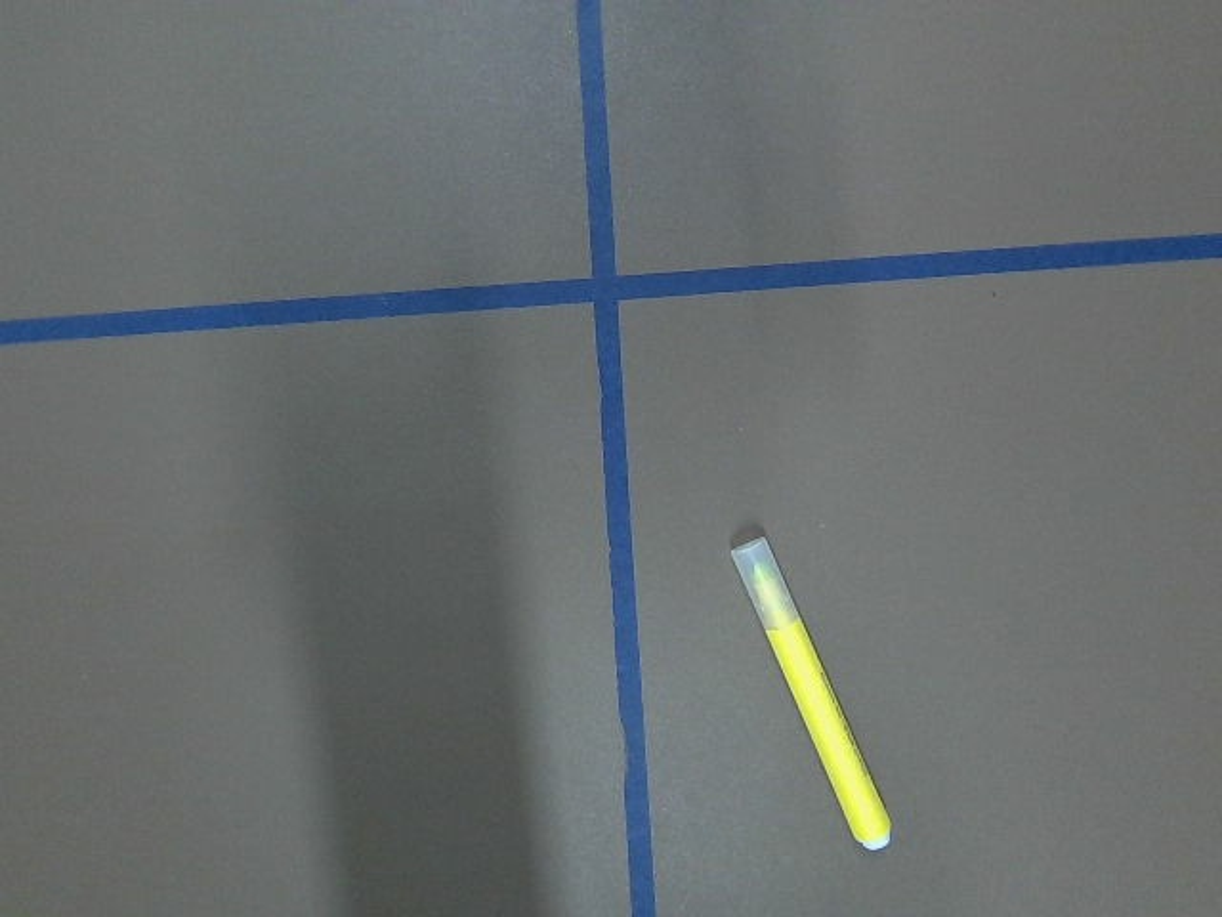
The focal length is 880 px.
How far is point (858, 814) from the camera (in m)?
0.366
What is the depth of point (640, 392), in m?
0.369
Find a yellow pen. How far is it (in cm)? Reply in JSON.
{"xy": [808, 682], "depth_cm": 36.6}
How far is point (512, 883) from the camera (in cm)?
37.5
